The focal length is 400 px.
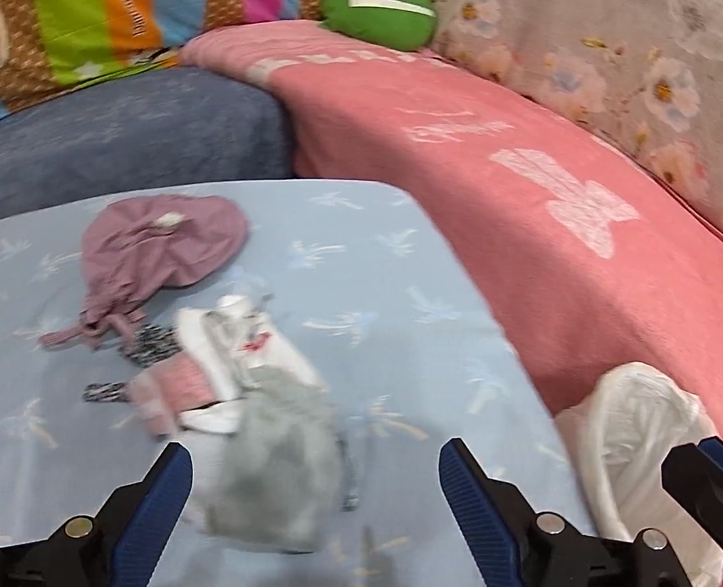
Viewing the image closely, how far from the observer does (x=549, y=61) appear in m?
0.844

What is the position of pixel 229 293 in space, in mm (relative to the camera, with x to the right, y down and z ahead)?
(-107, -1, 309)

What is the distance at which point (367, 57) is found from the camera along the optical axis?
2.659 feet

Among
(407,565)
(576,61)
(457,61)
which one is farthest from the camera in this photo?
(457,61)

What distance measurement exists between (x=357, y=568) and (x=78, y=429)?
0.200 m

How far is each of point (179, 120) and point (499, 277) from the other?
22.27 inches

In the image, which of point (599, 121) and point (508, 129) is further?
point (599, 121)

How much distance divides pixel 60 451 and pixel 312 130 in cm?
61.8

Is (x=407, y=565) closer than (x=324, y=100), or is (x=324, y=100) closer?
(x=407, y=565)

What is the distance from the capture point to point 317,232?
386mm

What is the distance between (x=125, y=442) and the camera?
0.205m

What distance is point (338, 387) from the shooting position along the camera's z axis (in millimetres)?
269

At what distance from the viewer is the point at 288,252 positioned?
1.175 ft

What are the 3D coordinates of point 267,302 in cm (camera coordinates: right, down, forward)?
(-7.5, 0.7, 31.0)

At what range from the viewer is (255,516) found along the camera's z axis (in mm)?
160

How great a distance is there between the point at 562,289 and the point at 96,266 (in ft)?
1.535

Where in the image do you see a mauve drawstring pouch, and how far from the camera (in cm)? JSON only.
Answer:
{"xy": [160, 248], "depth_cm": 26.2}

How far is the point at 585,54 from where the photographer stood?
75.3 centimetres
